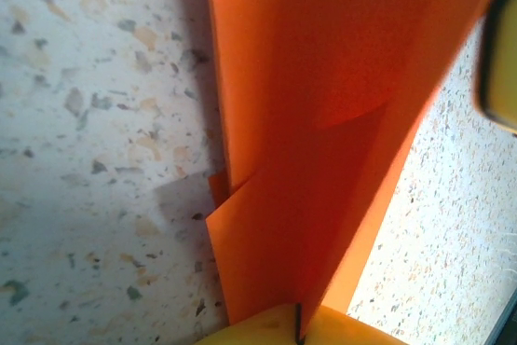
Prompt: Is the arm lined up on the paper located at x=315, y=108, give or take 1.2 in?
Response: no

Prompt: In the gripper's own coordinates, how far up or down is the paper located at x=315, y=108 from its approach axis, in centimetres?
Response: 5.3 up

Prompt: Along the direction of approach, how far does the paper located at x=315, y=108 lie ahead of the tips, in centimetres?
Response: 1.1

